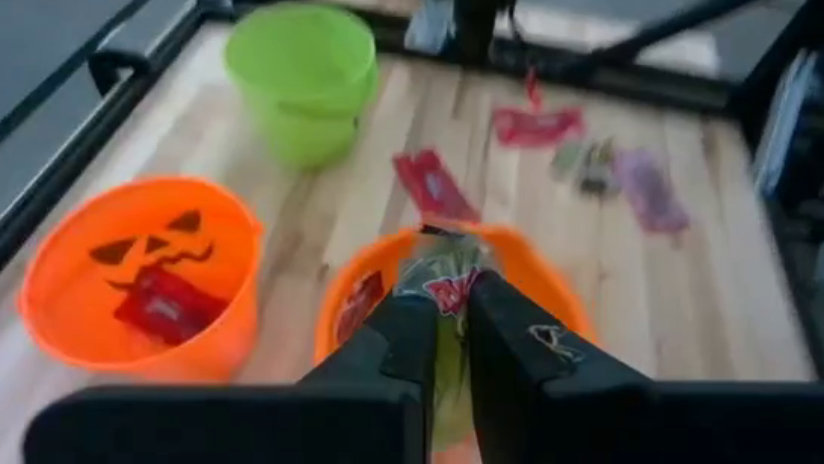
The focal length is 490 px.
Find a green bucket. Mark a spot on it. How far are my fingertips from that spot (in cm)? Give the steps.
Where the fingertips would meet: at (448, 281), depth ≈ 11.0 cm
Green bucket: at (302, 79), depth ≈ 57.2 cm
Forward = object depth − fingertip depth = 57.2 − 11.0 = 46.2 cm
Right of the fingertips ≈ -12.7 cm
Down from the fingertips ≈ -15.6 cm
Total distance = √(forward² + right² + down²) = √(46.2² + (-12.7)² + (-15.6)²) = 50.4 cm
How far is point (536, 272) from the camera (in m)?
0.323
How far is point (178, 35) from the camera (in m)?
0.631
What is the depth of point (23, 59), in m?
1.839
